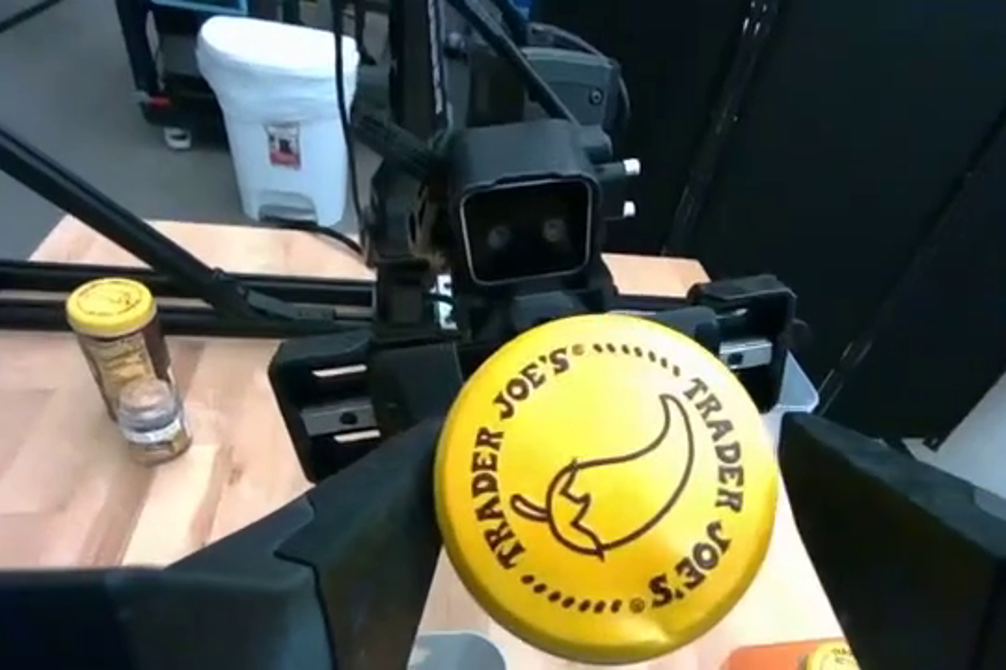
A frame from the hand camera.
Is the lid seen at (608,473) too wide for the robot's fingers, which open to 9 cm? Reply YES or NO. NO
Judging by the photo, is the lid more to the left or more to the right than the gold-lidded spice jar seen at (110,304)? right
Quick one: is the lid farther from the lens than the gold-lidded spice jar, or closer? closer
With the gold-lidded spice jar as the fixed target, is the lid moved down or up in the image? up
